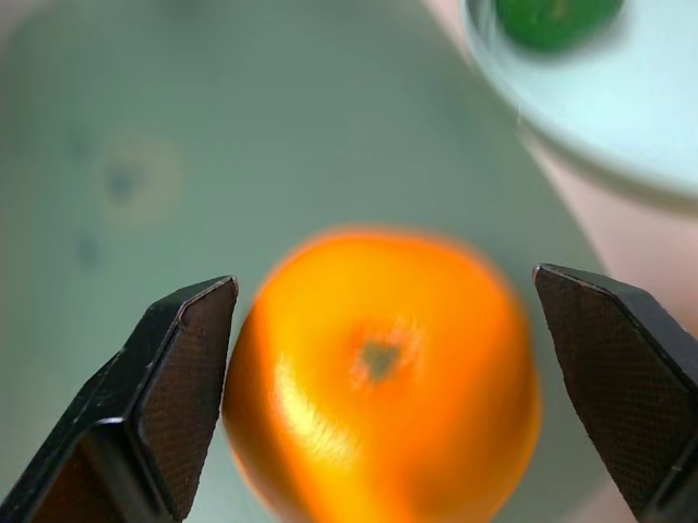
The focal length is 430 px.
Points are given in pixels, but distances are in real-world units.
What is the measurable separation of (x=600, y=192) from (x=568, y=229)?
0.022 metres

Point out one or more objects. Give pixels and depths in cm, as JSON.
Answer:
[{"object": "fruit", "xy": [382, 371], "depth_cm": 8.4}]

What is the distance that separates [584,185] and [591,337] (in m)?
0.105

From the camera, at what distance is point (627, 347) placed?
0.069m

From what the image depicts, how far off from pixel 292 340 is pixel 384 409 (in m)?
0.023

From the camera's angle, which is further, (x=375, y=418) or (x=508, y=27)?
(x=508, y=27)

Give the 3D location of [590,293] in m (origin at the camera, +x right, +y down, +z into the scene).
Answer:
(0.046, 0.006, 0.079)

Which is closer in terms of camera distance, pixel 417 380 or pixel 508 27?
pixel 417 380

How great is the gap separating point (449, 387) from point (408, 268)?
26mm

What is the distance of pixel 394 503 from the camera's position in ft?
0.250

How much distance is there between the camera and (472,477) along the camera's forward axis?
0.266 ft

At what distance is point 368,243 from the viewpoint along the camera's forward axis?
0.330ft

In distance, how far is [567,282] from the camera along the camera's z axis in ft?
0.285

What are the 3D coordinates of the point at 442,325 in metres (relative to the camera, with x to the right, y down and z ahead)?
(0.020, 0.013, 0.087)

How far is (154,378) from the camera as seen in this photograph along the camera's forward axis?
61mm

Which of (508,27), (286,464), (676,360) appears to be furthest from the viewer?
(508,27)

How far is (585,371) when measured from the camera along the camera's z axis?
3.18 inches

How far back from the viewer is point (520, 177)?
6.47 inches
